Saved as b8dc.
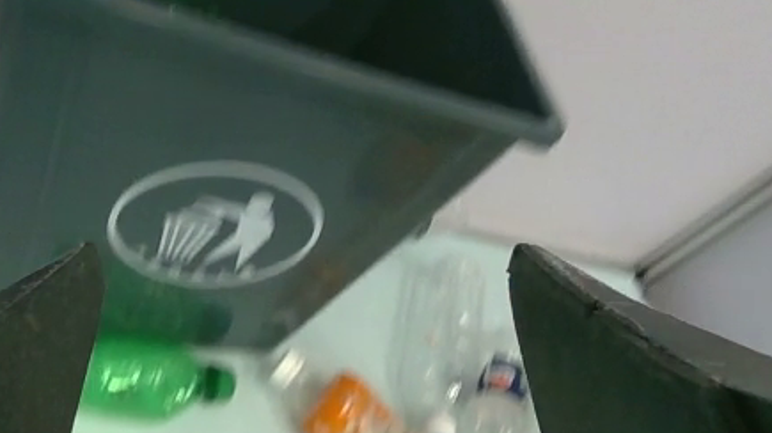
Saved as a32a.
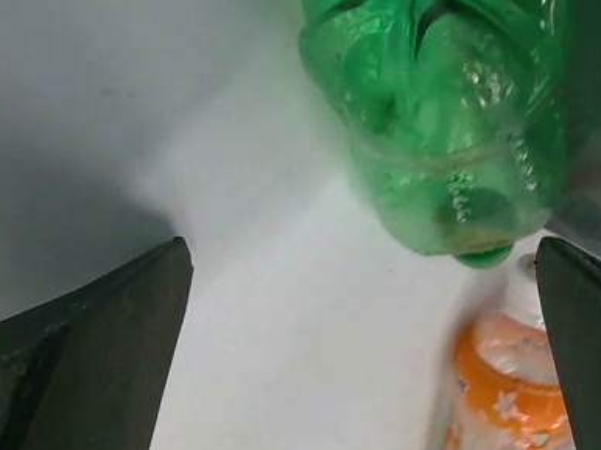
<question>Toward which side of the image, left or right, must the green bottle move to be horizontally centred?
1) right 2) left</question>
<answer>2</answer>
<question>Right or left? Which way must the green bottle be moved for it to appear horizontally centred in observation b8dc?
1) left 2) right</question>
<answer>2</answer>
